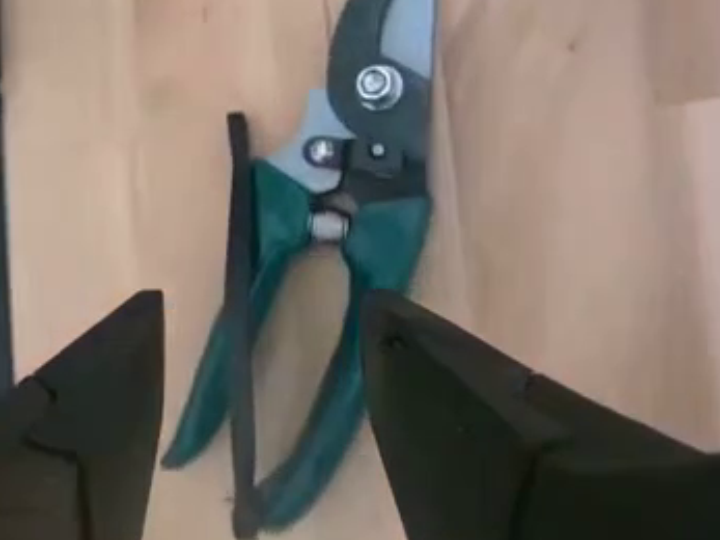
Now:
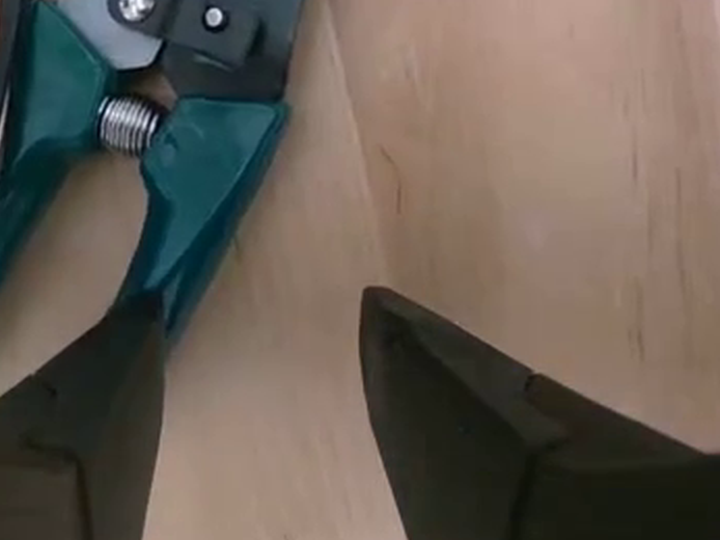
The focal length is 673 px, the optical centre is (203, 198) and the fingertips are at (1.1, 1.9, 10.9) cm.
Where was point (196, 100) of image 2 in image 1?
[371, 203]
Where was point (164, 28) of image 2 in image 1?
[343, 163]
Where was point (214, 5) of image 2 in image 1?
[376, 142]
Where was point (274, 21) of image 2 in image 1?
[416, 152]
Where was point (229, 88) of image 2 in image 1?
[391, 192]
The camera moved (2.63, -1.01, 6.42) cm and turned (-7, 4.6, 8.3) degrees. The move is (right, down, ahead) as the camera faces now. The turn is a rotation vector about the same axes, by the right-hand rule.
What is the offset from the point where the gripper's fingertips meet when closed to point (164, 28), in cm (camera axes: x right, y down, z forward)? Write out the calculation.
Same point in image 1: (343, 163)
Lens distortion: small
With the camera's turn undone = (343, 163) rotated by (7, -4.6, -8.3) degrees = (277, 65)
Shift in x = 277 - 164 = 113 px
Pixels from centre = 277 - 203 = 74 px
Depth = (focal length × move right - pixels from centre × move ahead) / shift = (673 × 2.63 - 74 × 6.42) / 113 = (1769.99 - 475.08) / 113 = 1294.91 / 113 = 11.5 cm
Right of the camera = (x - centre x) × depth / focal length = (164 - 203) × 11.5 / 673 = -0.7 cm
Down from the camera = (y - centre y) × depth / focal length = (28 - 198) × 11.5 / 673 = -2.9 cm
Offset = (right, down, depth) - fingertips = (-0.7, -2.9, 11.5) - (1.1, 1.9, 10.9) = (-1.8, -4.8, 0.6) cm
Between the fingers? no
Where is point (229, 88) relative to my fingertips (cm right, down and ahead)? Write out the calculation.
Same point in image 1: (391, 192)
Lens distortion: small
With the camera's turn undone = (391, 192) rotated by (7, -4.6, -8.3) degrees = (327, 87)
Shift in x = 327 - 229 = 98 px
Pixels from centre = 327 - 203 = 124 px
Depth = (focal length × move right - pixels from centre × move ahead) / shift = (673 × 2.63 - 124 × 6.42) / 98 = (1769.99 - 796.08) / 98 = 973.91 / 98 = 9.9 cm
Right of the camera = (x - centre x) × depth / focal length = (229 - 203) × 9.9 / 673 = 0.4 cm
Down from the camera = (y - centre y) × depth / focal length = (88 - 198) × 9.9 / 673 = -1.6 cm
Offset = (right, down, depth) - fingertips = (0.4, -1.6, 9.9) - (1.1, 1.9, 10.9) = (-0.7, -3.5, -1.0) cm
Between the fingers? no
